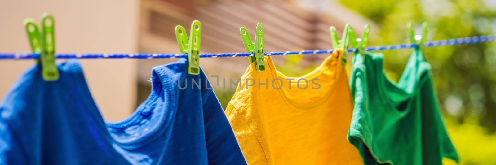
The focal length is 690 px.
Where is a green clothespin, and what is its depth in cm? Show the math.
Position in the image: (43, 45)
Endpoints: (43, 13), (51, 80)
Size in pixels = sqrt((51 - 43)^2 + (80 - 13)^2) = 67 px
Real size ≈ 7.3 cm
Distance = focal length * real size / size in pixels = 690 * 7.3 / 67 = 75.2 cm
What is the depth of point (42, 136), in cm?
74.5
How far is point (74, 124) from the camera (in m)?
0.769
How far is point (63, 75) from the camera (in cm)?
75.6
